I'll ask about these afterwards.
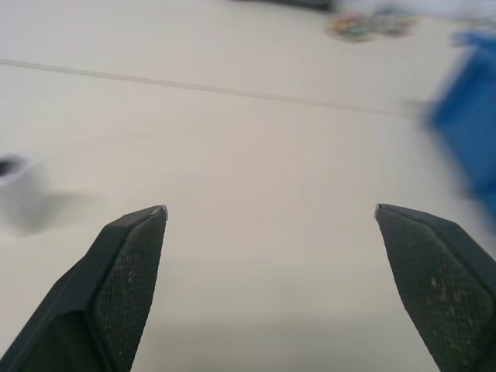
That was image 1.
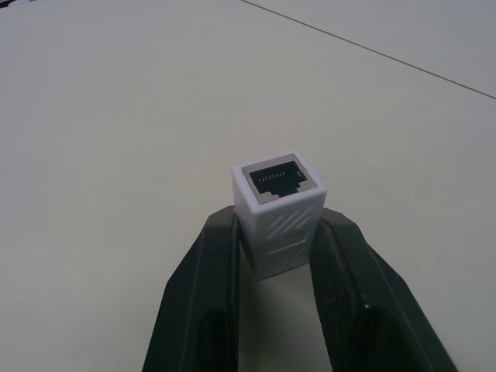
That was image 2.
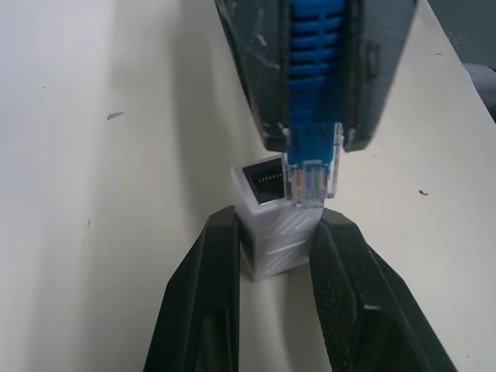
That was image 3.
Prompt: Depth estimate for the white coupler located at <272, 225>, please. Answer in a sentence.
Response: The camera's distance to the white coupler located at <272, 225> comes out to 7.9 centimeters.

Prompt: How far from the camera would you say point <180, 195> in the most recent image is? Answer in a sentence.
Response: The scene depth at point <180, 195> in the most recent image is 11.3 centimeters.

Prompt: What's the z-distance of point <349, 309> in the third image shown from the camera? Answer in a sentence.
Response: The distance between the lens and point <349, 309> in the third image shown is 6.1 centimeters.

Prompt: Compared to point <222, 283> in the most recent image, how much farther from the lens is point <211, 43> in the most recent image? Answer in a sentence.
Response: The front-to-back separation from point <222, 283> in the most recent image back to point <211, 43> in the most recent image is 8.9 centimeters.

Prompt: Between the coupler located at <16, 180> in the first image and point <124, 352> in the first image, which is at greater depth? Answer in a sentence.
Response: Between the coupler located at <16, 180> in the first image and point <124, 352> in the first image, the object deeper in the scene is the coupler located at <16, 180> in the first image.

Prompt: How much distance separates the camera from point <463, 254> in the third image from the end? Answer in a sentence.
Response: Point <463, 254> in the third image from the end has a depth from the camera of 6.5 centimeters.

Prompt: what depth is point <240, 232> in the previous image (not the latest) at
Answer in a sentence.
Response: The camera's distance to point <240, 232> in the previous image (not the latest) comes out to 9.0 centimeters.

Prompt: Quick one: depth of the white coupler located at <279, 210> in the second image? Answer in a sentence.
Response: The range from the camera to the white coupler located at <279, 210> in the second image is 7.4 centimeters.

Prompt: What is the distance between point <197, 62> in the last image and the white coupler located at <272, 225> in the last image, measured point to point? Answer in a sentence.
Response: The Euclidean distance from point <197, 62> in the last image to the white coupler located at <272, 225> in the last image measures 10.2 centimeters.

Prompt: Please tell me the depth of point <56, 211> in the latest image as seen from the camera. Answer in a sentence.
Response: From the lens, point <56, 211> in the latest image is about 10.8 centimeters away.

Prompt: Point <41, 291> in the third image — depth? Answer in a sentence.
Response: From the lens, point <41, 291> in the third image is about 9.5 centimeters away.

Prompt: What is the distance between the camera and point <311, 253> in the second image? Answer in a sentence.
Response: The distance from the camera to point <311, 253> in the second image is 8.9 centimeters.

